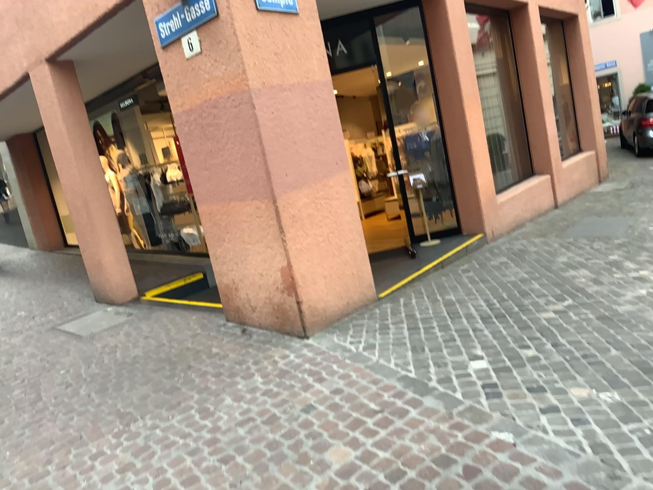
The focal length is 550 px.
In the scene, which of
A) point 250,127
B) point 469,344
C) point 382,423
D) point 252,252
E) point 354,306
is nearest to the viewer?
point 382,423

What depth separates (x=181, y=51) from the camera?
13.5 feet

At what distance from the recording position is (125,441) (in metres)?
3.02

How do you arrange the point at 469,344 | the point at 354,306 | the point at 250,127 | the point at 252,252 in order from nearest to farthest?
the point at 469,344
the point at 250,127
the point at 252,252
the point at 354,306

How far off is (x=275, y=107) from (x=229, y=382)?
195 cm

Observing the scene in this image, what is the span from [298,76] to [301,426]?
102 inches

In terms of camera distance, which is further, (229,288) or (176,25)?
(229,288)

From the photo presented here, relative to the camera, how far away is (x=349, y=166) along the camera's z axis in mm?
4648

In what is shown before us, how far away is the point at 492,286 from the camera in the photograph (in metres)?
4.73

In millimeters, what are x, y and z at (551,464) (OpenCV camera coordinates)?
(900, 856, 2141)

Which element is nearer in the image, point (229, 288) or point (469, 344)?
point (469, 344)

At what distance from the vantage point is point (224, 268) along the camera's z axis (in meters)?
4.52

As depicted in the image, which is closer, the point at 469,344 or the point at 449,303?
the point at 469,344

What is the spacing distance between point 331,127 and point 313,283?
128cm

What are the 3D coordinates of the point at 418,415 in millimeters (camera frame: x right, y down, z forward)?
(477, 834, 2676)

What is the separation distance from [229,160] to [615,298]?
2.99 m

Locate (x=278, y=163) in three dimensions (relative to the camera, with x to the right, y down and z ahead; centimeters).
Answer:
(-31, -59, 395)

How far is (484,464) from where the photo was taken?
2217 mm

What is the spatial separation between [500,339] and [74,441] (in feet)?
8.60

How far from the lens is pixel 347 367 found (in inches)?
134

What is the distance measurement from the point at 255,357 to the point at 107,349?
149 centimetres

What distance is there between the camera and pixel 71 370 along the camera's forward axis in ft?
13.9

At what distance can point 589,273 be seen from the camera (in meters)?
4.72
